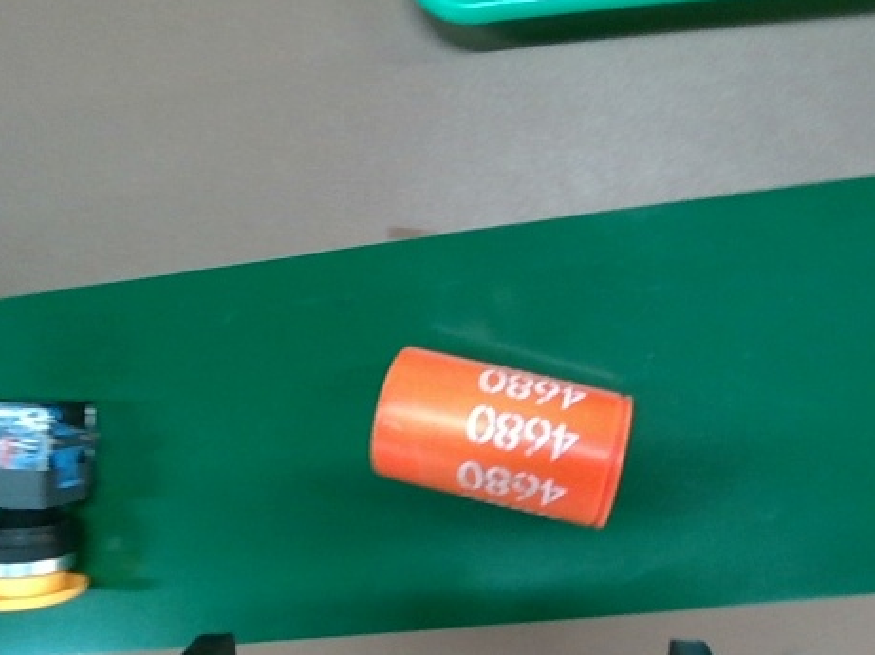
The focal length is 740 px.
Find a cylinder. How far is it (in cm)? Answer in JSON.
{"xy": [496, 435], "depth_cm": 20.7}
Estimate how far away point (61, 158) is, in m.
0.352
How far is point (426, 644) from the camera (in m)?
0.360
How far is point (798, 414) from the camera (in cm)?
26.0
